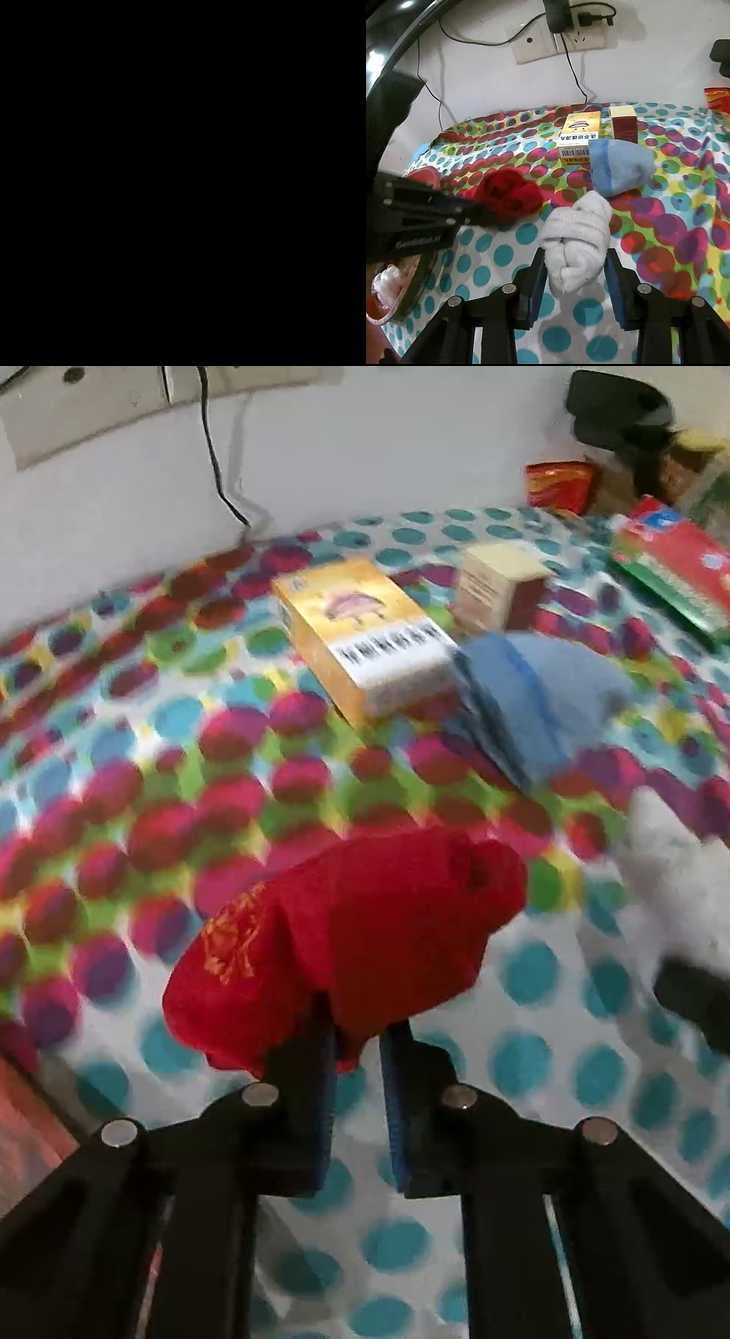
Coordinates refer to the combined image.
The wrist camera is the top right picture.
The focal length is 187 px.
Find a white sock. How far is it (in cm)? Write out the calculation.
Position in the image: (576, 239)
Opposite edges: (569, 206), (590, 281)
Apparent size = sqrt((590 - 569)**2 + (281 - 206)**2) = 78 px
True size ~ 4.9 cm
Depth = focal length * true size / apparent size = 187 * 4.9 / 78 = 11.7 cm
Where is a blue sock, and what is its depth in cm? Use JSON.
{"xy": [620, 168], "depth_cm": 17.2}
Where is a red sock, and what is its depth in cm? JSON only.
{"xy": [509, 194], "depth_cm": 16.4}
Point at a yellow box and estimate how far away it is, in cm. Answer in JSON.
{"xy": [579, 136], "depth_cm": 21.9}
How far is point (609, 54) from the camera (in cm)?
24.1
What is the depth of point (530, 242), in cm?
18.3
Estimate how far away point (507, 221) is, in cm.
19.7
